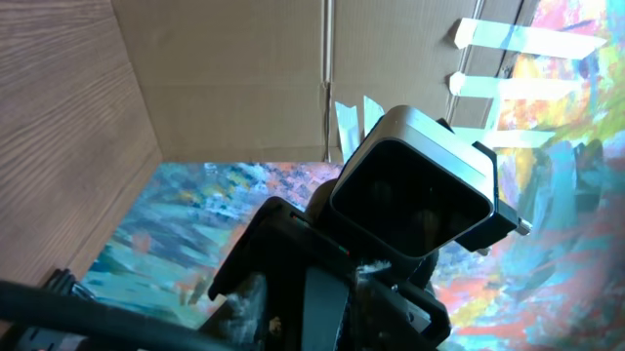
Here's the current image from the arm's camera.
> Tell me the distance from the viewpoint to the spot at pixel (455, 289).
125.6 centimeters.
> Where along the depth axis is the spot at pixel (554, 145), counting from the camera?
86.3 centimeters.
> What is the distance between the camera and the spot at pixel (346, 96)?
77.0 centimeters.
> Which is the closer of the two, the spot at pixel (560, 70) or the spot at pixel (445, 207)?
The spot at pixel (445, 207).
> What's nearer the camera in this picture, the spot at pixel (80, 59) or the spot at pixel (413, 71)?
The spot at pixel (80, 59).
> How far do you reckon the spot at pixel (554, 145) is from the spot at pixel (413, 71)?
47.5 centimeters.
